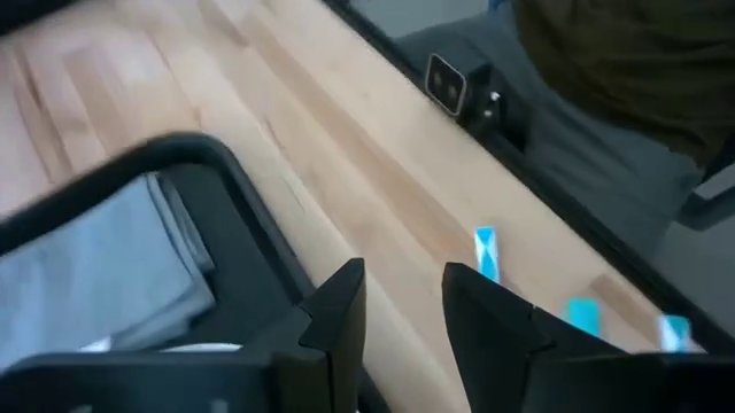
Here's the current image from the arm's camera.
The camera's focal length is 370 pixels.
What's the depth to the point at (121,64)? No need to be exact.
Maybe 20 in.
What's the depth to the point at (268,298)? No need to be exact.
Maybe 12 in.
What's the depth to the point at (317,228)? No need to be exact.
Maybe 14 in.
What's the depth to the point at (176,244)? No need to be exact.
Maybe 13 in.
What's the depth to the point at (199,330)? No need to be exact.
Maybe 12 in.
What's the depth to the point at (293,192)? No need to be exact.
Maybe 15 in.
